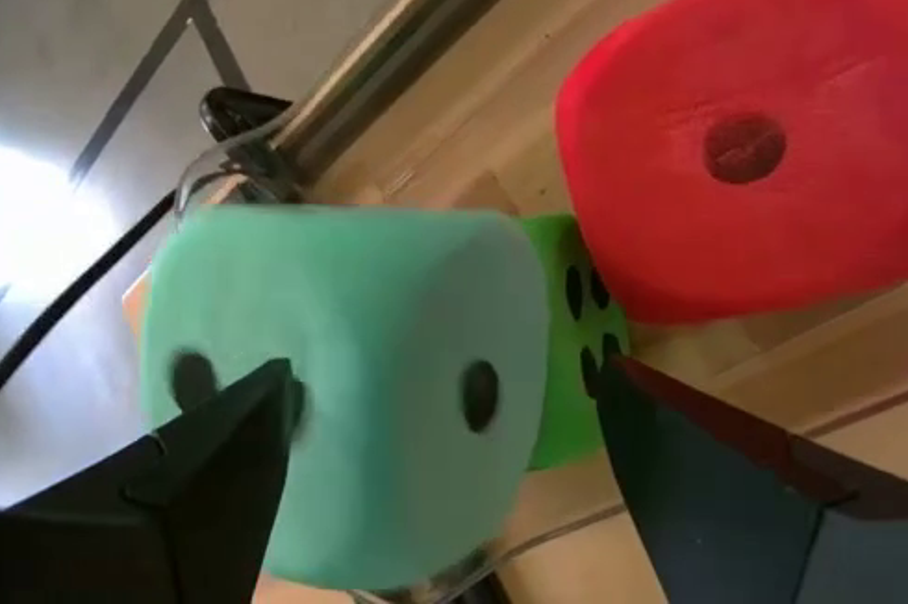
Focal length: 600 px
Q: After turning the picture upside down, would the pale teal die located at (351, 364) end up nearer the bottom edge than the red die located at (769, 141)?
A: no
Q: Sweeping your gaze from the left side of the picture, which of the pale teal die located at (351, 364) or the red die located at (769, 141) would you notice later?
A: the red die
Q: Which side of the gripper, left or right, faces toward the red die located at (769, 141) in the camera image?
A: right
